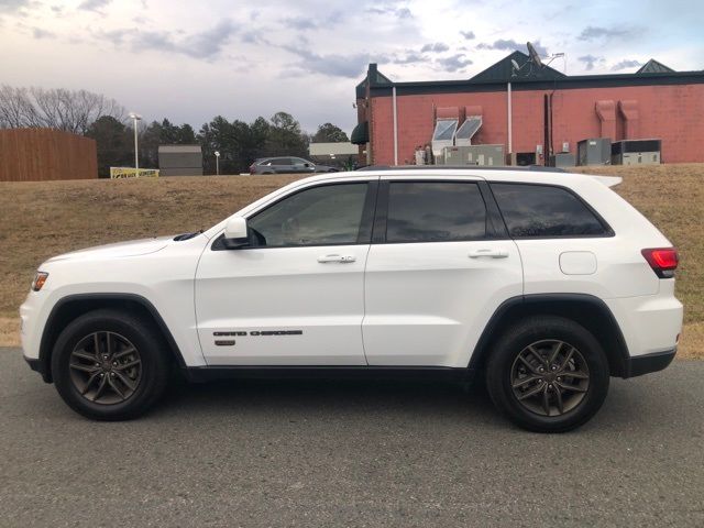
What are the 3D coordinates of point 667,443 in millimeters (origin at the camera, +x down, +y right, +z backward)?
(1194, 2092, -4039)

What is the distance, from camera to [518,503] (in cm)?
328

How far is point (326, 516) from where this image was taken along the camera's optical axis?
3.16 metres

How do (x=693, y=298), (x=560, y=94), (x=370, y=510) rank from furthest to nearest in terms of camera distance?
(x=560, y=94), (x=693, y=298), (x=370, y=510)

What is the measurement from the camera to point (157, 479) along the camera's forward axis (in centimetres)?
358

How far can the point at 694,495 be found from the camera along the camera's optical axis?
11.0ft

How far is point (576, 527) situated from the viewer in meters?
3.05

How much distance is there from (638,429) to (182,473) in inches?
122

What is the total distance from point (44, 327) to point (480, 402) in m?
3.33

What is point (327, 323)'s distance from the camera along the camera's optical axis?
4.19 meters

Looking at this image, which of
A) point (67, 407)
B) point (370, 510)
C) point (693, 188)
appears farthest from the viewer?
point (693, 188)

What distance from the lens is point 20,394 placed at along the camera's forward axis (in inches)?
202

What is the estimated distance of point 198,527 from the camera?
307 cm

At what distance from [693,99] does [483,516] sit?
33.0 meters

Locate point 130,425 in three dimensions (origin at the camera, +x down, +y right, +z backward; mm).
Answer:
(1171, -1611, -4422)

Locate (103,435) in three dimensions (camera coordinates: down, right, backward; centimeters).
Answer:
(119, -173, -425)

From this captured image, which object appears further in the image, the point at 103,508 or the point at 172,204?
the point at 172,204

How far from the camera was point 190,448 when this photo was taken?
4.02 meters

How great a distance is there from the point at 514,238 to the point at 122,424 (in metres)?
3.11

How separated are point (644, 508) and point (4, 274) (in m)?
10.9

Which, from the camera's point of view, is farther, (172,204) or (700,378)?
(172,204)

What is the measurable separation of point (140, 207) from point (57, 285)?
1041 cm

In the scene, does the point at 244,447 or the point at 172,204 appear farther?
the point at 172,204
